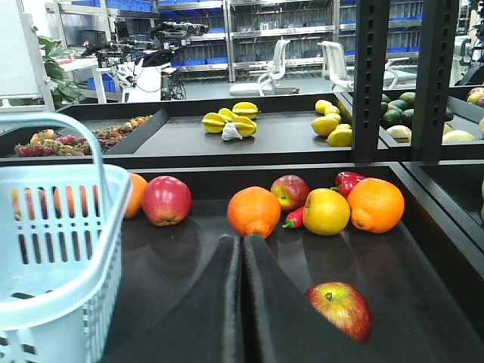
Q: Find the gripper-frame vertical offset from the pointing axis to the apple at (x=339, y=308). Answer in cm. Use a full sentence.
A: The TCP, moving up or down in the gripper's own frame to center on the apple at (x=339, y=308), needs to go 21.1 centimeters down.
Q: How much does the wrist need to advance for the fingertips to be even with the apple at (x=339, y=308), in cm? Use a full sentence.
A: Along where the gripper points, the separation between its tips and the apple at (x=339, y=308) is 21.9 centimeters.
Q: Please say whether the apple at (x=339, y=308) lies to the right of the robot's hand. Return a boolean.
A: true
